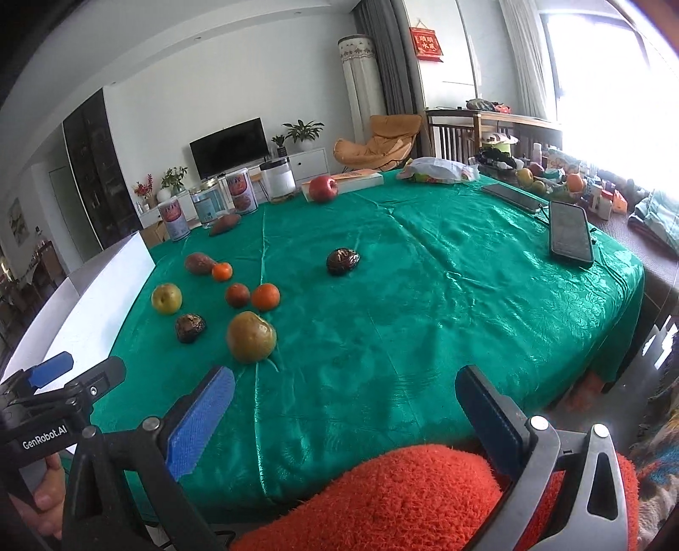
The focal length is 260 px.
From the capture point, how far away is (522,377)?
17.5 cm

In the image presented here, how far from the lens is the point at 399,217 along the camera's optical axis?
0.452 metres

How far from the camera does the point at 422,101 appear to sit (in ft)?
6.559

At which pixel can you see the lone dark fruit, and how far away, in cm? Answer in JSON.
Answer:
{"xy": [343, 261], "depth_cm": 33.0}

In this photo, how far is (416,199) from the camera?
52.1 cm

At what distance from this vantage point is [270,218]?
1.901 feet

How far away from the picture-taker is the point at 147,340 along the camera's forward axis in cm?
29.9

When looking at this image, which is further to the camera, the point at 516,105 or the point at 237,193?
the point at 516,105

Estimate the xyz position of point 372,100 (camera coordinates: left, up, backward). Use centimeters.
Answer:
(-31.8, 210.2, -230.6)

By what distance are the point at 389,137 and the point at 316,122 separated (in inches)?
39.25

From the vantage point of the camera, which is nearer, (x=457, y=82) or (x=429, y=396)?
(x=429, y=396)

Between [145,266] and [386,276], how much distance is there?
0.521 m

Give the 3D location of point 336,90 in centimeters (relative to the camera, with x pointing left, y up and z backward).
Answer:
(8.5, 238.6, -242.8)

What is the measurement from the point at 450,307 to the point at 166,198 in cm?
333.0

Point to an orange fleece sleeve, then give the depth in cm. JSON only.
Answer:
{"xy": [382, 496], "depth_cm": 10.0}

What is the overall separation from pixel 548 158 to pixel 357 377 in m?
1.168

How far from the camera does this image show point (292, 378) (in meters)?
0.222

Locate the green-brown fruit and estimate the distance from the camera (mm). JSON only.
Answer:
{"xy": [251, 336], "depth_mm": 222}

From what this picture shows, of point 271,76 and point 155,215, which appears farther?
point 155,215

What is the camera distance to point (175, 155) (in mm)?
2338
